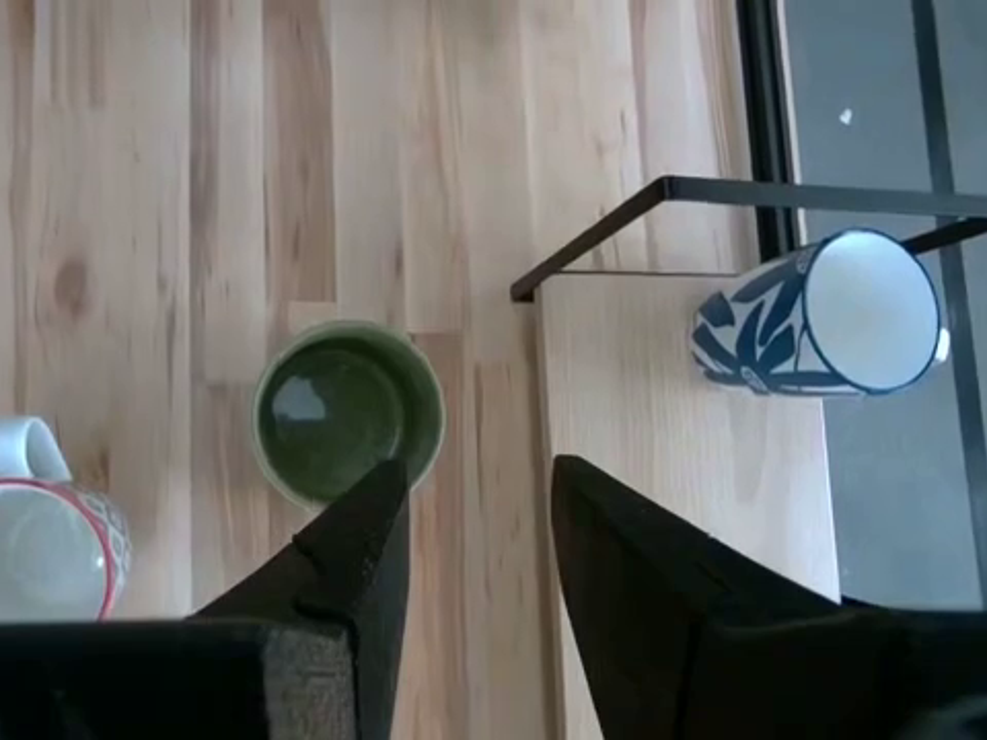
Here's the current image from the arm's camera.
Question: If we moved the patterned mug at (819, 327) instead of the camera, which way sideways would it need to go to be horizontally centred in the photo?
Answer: left

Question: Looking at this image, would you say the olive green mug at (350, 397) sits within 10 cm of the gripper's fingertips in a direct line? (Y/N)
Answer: N.

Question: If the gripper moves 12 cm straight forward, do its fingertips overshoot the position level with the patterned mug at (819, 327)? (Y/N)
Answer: N.

